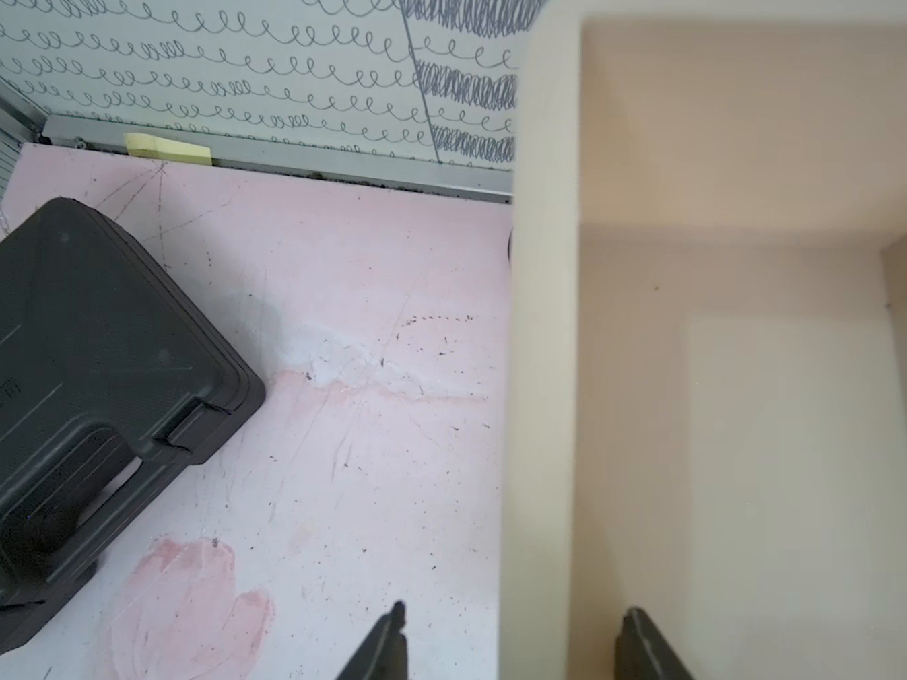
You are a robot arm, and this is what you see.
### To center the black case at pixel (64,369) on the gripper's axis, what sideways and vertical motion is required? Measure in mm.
left 281, down 33

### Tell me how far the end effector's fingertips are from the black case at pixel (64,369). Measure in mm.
344

